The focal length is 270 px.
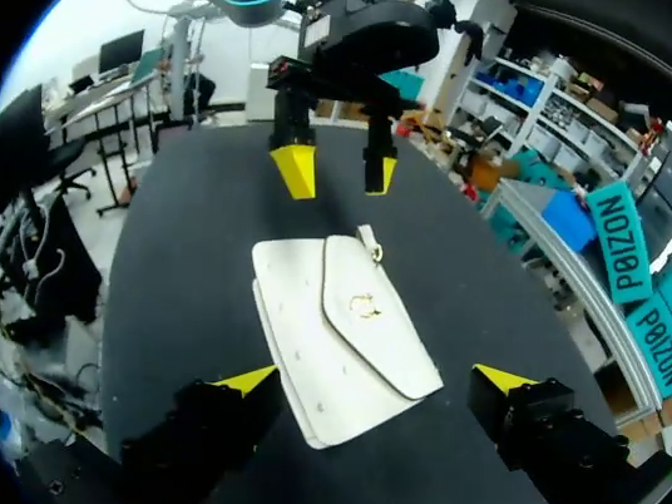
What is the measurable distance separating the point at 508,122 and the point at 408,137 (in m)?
1.25

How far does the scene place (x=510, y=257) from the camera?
44.4 centimetres

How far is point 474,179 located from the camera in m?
2.02

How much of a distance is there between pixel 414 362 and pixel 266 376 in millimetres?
155

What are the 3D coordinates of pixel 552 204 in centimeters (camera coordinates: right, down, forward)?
(66.2, -16.5, 61.8)

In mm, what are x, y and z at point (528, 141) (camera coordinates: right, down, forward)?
(1911, -1210, 2035)

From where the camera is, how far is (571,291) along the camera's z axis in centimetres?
91.6

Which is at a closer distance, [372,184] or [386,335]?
[386,335]

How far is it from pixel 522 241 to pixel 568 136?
129.7 centimetres

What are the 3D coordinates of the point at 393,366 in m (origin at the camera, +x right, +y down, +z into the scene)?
(0.046, 0.095, 0.203)

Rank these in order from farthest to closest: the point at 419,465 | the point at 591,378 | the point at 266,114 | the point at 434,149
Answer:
the point at 434,149 → the point at 266,114 → the point at 591,378 → the point at 419,465

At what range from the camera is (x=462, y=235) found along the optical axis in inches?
17.90

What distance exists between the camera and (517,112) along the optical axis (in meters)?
2.22

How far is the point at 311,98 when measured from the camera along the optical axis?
0.19 m

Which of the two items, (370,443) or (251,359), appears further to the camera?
(251,359)

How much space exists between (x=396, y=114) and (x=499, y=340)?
31.7 centimetres

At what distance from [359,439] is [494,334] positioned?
236 mm

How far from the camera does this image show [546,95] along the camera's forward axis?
169.3cm

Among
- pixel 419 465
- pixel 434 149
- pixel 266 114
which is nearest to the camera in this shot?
pixel 419 465

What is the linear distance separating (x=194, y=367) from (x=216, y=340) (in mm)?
38

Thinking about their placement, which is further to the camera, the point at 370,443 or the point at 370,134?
the point at 370,134

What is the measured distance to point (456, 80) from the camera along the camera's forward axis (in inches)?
103.77

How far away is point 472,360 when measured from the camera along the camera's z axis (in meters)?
0.27
